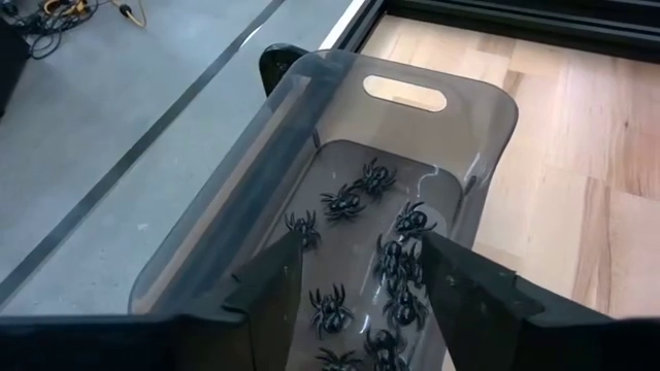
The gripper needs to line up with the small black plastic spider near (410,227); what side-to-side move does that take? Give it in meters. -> Estimate: 0.044 m to the right.
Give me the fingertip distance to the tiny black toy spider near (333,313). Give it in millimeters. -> About 118 mm from the tiny black toy spider near (333,313).
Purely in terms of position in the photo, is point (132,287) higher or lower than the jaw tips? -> Point (132,287) is lower in the photo.
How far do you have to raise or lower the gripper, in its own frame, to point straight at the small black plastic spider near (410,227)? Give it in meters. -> The gripper's vertical error to the small black plastic spider near (410,227), expressed in its own frame, is 0.051 m down.
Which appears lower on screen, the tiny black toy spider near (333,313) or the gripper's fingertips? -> The tiny black toy spider near (333,313) is lower in the shot.
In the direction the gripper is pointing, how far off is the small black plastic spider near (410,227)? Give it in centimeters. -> 11.6 cm forward.
